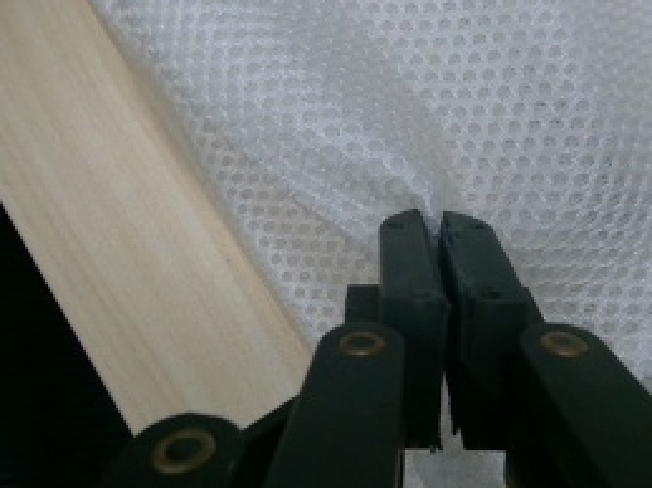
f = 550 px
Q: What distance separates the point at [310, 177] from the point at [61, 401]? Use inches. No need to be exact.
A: 4 inches
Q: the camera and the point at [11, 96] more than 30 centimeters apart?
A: no
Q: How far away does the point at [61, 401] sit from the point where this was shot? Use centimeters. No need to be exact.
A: 15 centimeters
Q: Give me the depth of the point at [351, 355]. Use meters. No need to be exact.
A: 0.07 meters
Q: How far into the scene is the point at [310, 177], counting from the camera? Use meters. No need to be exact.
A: 0.11 meters
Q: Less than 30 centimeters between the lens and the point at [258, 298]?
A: yes
